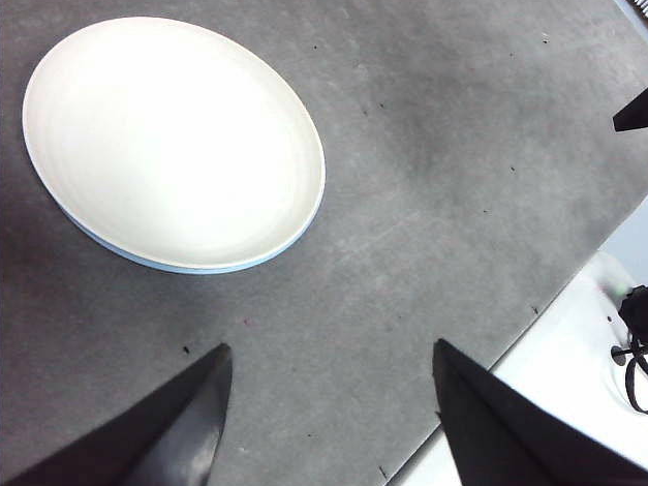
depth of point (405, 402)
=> Maybe 35.9 centimeters.
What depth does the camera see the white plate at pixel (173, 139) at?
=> Roughly 36.0 centimeters from the viewpoint.
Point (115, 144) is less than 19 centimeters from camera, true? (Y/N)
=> N
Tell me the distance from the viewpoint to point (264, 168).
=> About 38.3 centimeters.
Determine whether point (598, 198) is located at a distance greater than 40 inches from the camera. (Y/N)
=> N
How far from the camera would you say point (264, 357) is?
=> Close to 33.0 centimeters.
